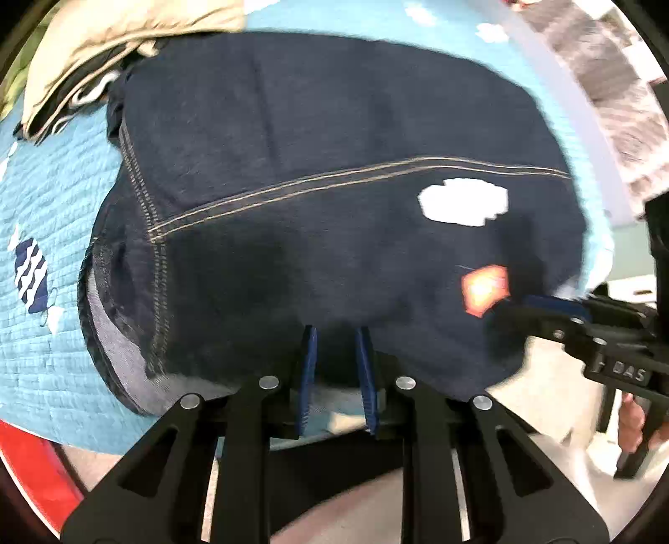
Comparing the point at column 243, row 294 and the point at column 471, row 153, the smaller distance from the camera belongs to the point at column 243, row 294.
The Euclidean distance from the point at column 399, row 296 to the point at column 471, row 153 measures 11.8 cm.
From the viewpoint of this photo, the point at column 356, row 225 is 13.8 cm away.
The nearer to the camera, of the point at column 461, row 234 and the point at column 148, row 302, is the point at column 148, row 302.
